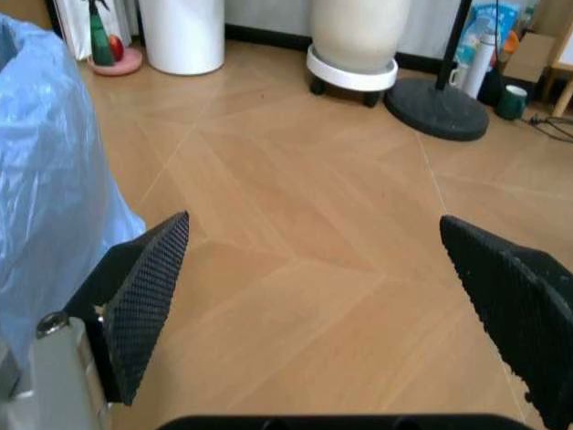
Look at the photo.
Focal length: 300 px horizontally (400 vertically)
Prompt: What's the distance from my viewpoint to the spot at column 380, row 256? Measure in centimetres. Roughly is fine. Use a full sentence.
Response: The spot at column 380, row 256 appears at a camera distance of 70 centimetres.

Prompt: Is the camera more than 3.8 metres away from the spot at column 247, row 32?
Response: No

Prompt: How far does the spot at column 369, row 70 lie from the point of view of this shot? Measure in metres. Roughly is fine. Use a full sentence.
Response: The camera is separated from the spot at column 369, row 70 by 1.17 metres.

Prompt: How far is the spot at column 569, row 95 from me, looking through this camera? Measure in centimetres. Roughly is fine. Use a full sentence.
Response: The camera sees the spot at column 569, row 95 at a depth of 131 centimetres.

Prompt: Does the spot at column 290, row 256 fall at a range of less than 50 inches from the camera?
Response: Yes

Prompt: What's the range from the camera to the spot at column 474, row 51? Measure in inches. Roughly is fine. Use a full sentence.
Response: The camera sees the spot at column 474, row 51 at a depth of 54 inches.

